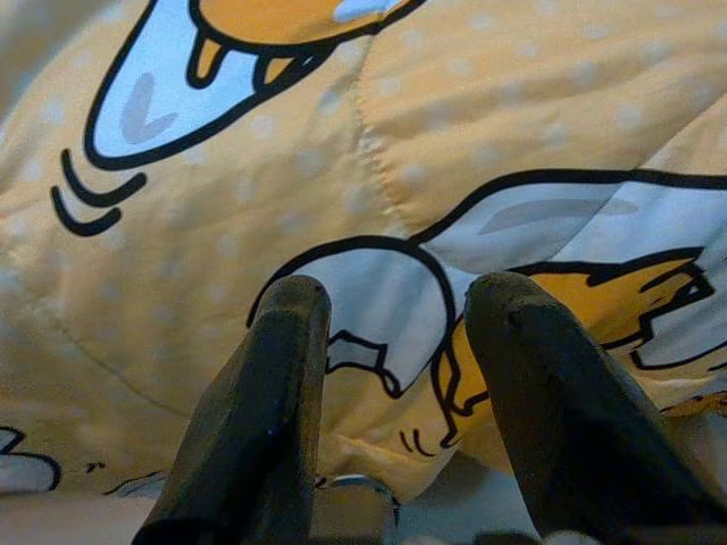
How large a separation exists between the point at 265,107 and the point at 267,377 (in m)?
0.17

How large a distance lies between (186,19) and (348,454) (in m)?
0.34

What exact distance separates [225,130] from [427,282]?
0.12 metres

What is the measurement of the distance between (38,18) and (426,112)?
0.19 metres

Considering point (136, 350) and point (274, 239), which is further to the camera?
point (136, 350)

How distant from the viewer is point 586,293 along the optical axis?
0.22m

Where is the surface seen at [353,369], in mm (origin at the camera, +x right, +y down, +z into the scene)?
(-1, 58, 286)

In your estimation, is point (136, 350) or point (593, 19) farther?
point (136, 350)

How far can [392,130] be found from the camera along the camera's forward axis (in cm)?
20.0

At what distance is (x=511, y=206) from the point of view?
0.677 ft

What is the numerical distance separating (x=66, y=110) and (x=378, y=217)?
0.509ft

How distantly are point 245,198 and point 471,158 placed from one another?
10.2 cm

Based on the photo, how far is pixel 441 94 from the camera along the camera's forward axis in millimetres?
198

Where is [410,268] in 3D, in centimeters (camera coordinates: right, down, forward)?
(2.7, -0.4, 22.4)

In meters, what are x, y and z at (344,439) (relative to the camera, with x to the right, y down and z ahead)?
(-0.009, 0.138, 0.386)

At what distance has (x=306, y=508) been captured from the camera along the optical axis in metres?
0.07

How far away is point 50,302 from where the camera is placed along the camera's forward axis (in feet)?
0.75

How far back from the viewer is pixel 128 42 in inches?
8.58

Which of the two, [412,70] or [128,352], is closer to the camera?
[412,70]

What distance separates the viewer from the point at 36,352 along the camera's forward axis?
0.25 meters

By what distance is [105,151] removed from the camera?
209 millimetres
